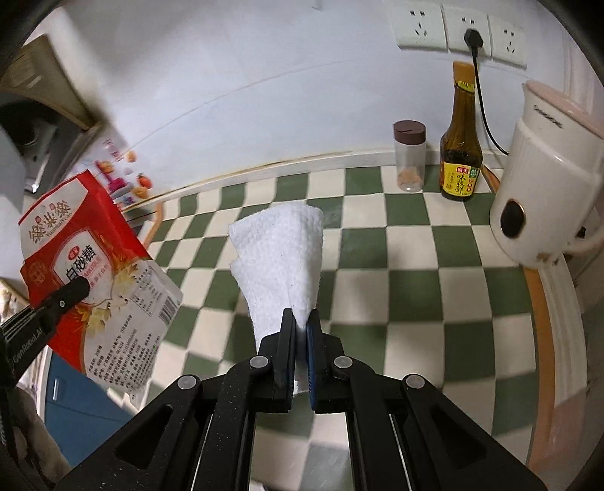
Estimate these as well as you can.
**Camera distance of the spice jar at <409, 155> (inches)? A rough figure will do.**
13 inches

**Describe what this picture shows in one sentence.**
A black gripper is at a white cloth over a green and white checkered counter, with a small jar, a brown bottle and a cream-coloured jug-like appliance near the wall and another gripper by a red and white packet on the left.

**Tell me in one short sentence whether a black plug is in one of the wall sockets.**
Yes, a black plug is in one of the wall sockets.

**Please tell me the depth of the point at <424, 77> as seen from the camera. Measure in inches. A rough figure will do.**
11 inches

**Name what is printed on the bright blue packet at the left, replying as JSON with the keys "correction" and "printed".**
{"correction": "The packet at the left is red and white, not bright blue.", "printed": "Chinese characters and a barcode"}

